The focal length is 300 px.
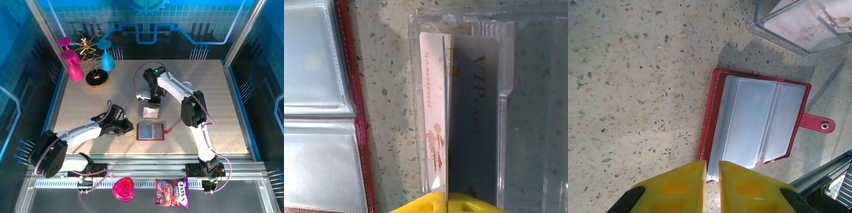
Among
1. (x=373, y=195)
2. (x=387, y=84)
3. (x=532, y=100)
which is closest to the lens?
(x=532, y=100)

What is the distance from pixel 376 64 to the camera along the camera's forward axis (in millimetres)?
161

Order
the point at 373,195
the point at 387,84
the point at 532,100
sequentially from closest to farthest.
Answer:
the point at 532,100 < the point at 387,84 < the point at 373,195

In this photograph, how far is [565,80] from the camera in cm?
13.4

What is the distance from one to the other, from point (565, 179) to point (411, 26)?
0.362 feet

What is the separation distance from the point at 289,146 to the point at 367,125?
0.052 metres

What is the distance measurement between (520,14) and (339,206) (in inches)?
6.01

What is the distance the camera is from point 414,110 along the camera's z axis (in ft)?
0.531

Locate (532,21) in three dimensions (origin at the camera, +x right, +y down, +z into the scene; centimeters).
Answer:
(4.8, -3.8, 13.1)

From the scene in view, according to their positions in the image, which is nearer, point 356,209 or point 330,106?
point 330,106

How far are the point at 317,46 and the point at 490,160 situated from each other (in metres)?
0.104

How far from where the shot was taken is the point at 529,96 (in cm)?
14.1

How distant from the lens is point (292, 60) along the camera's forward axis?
0.160 meters

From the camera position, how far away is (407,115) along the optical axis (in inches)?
6.50

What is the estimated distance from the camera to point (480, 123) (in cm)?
10.4

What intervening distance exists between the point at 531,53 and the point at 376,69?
80mm

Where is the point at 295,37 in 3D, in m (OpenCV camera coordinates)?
(-0.067, -0.035, 0.155)

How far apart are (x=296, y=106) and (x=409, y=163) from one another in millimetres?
71

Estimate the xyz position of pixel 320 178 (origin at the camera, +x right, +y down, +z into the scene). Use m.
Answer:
(-0.064, 0.044, 0.187)

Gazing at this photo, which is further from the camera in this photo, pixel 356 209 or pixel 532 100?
pixel 356 209

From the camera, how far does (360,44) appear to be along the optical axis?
16.0 centimetres

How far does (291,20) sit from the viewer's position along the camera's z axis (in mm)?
153
